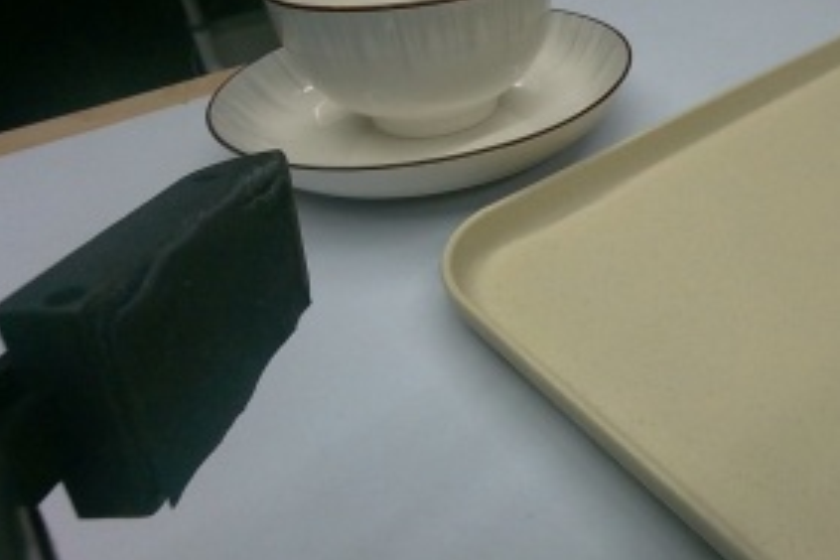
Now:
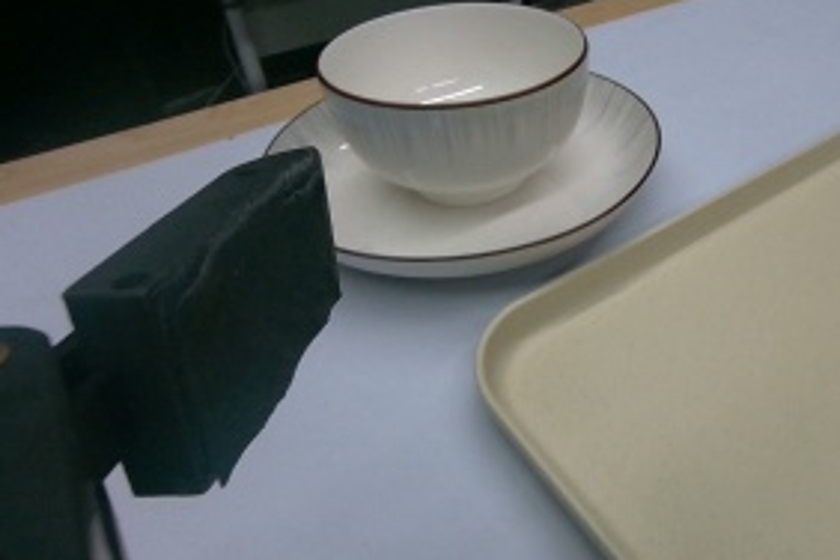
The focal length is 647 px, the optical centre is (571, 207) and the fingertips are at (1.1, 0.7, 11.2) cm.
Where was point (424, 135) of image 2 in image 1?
[377, 40]
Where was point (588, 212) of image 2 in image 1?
[560, 116]
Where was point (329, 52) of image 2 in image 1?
out of view
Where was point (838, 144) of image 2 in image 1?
[816, 60]
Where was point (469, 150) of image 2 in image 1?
[426, 56]
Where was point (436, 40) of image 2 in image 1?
out of view
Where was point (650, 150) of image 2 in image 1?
[622, 63]
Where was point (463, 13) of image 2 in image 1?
out of view
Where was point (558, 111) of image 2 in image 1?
[520, 22]
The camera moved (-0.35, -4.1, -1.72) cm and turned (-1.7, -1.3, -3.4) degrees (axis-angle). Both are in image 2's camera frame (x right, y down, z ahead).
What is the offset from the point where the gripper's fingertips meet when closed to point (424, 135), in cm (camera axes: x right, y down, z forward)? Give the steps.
Match in image 1: (377, 40)
Lens distortion: small
With the camera's turn undone = (377, 40) rotated by (1.7, 1.3, 3.4) degrees = (402, 10)
Shift in y = 10 - 135 = -125 px
Pixels from centre = 10 - 207 = -197 px
Depth = (focal length * move down - pixels from centre * move ahead) / shift = (647 * (-4.1) - (-197) * (-1.72)) / (-125) = (-2652.7 - 338.84) / (-125) = -2991.54 / (-125) = 23.9 cm
Right of the camera = (x - centre x) * depth / focal length = (424 - 571) * 23.9 / 647 = -5.4 cm
Down from the camera = (y - centre y) * depth / focal length = (135 - 207) * 23.9 / 647 = -2.7 cm
Offset = (right, down, depth) - fingertips = (-5.4, -2.7, 23.9) - (1.1, 0.7, 11.2) = (-6.5, -3.4, 12.7) cm
Would the fingertips close on that exact spot? no
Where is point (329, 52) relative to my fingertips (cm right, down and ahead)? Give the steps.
Match in image 1: out of view, so can't triangulate
Depth by eye ~ 27.9 cm
Right of the camera = (x - centre x) * depth / focal length = (329 - 571) * 27.9 / 647 = -10.4 cm
Down from the camera = (y - centre y) * depth / focal length = (52 - 207) * 27.9 / 647 = -6.7 cm
Offset = (right, down, depth) - fingertips = (-10.4, -6.7, 27.9) - (1.1, 0.7, 11.2) = (-11.5, -7.4, 16.7) cm
Would the fingertips close on that exact spot? no
